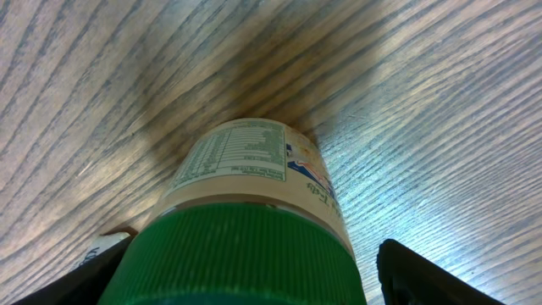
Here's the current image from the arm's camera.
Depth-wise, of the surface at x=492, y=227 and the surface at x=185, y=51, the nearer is the surface at x=185, y=51.
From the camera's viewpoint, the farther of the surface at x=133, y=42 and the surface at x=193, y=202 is the surface at x=133, y=42.
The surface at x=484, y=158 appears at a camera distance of 12.7 centimetres.
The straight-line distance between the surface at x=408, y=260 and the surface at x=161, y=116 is 10.8 centimetres.
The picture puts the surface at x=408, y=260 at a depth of 7.6 centimetres.
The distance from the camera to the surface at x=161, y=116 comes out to 12.1 centimetres.
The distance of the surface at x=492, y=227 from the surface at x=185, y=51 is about 17.5 centimetres.
